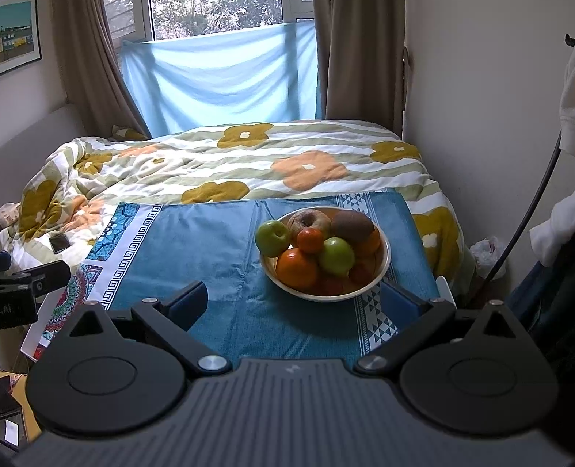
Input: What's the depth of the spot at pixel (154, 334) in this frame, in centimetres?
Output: It's about 7.1 centimetres away.
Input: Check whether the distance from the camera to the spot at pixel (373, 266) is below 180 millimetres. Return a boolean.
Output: False
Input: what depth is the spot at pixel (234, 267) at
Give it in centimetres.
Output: The camera is 44.1 centimetres from the spot at pixel (234, 267).
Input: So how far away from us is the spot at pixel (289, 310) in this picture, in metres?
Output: The camera is 0.372 metres from the spot at pixel (289, 310).
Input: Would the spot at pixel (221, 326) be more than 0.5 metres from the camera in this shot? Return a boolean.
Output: False
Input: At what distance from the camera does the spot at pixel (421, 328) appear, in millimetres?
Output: The depth is 72 millimetres.
